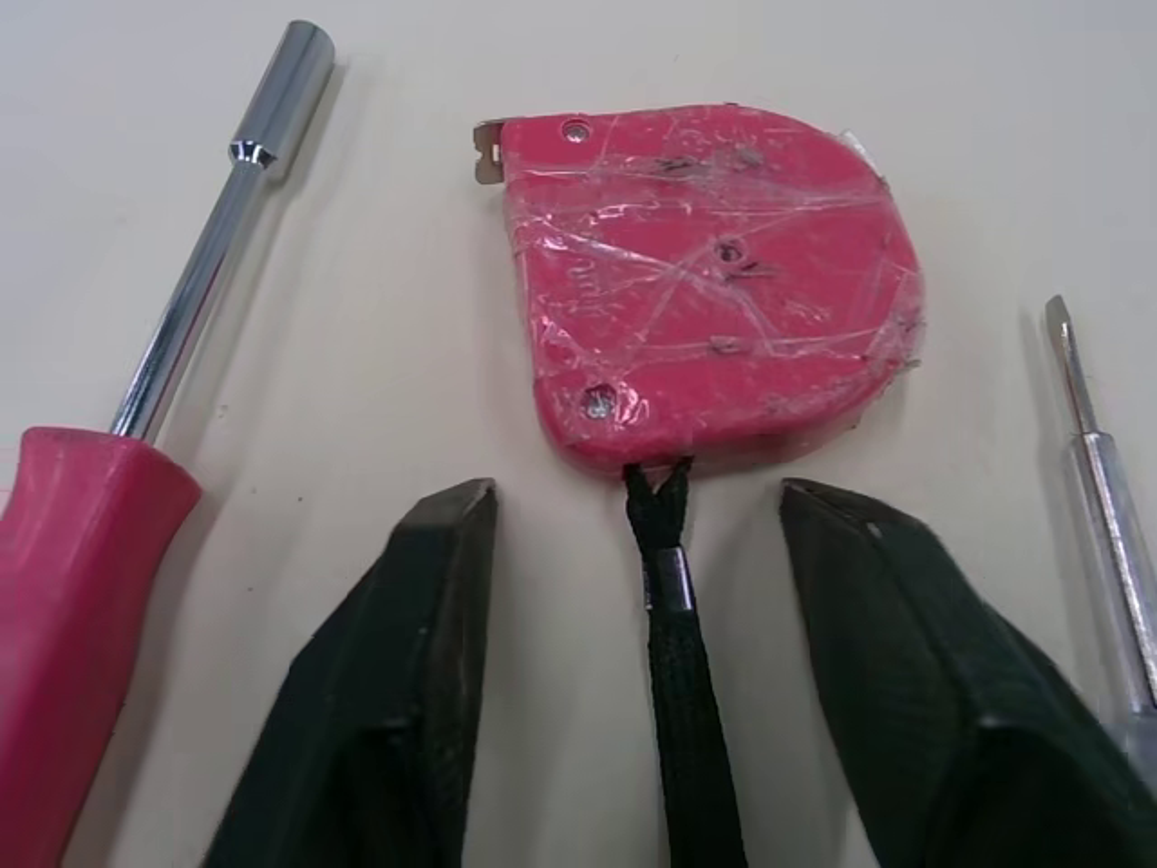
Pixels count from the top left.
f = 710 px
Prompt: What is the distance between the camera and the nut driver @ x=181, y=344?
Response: 10.9 centimetres.

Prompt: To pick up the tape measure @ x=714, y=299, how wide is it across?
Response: 5.7 centimetres.

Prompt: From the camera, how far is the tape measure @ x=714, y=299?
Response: 9.9 centimetres.

